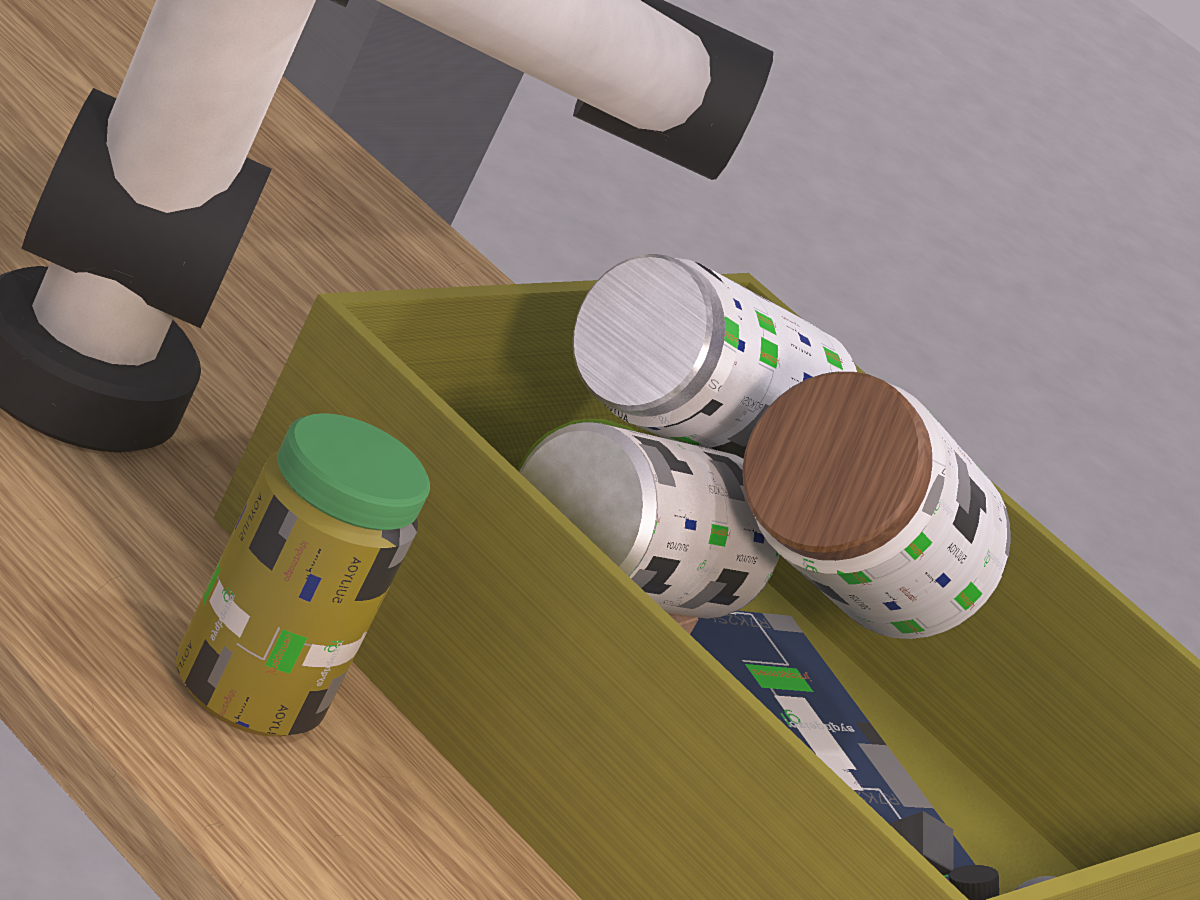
distance from camera to the cap located at (976,881)?

139 centimetres

What's the depth to the can located at (659,514)?

135 centimetres

What distance is the jar located at (693,351) from the camera at?

139 centimetres

how far away is the spot at (539,853) from the camera in this shot

133 centimetres

